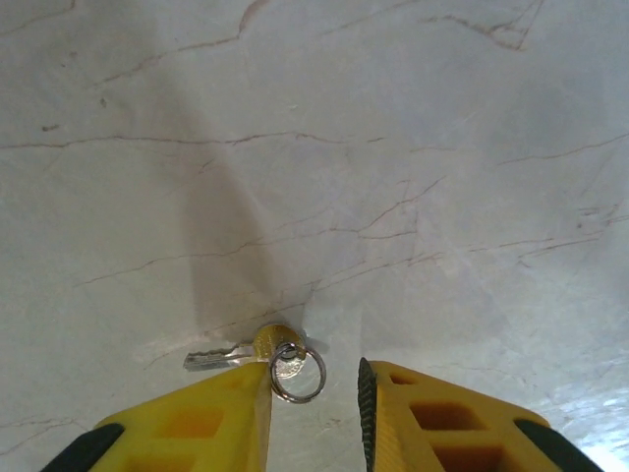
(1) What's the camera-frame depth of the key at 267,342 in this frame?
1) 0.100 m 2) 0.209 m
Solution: 1
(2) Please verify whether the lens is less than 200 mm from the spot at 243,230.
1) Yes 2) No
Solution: 1
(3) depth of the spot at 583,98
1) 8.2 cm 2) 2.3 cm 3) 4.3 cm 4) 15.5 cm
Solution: 1
